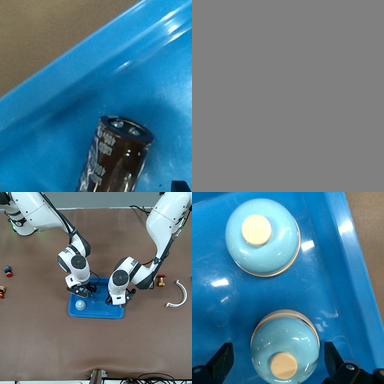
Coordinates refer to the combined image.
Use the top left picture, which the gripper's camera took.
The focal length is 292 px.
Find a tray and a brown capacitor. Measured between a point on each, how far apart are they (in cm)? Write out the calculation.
Tray: pixel (86, 64), depth ≈ 13.0 cm
Brown capacitor: pixel (110, 179), depth ≈ 14.0 cm
Gap across the image ≈ 5.6 cm
Depth gap = 14.0 - 13.0 = 1.0 cm
Distance = sqrt(gap across the image^2 + depth gap^2) = sqrt(5.6^2 + 1.0^2) = 5.7 cm
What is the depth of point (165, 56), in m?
0.155
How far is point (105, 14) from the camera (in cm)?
15.5
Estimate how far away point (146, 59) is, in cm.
15.6
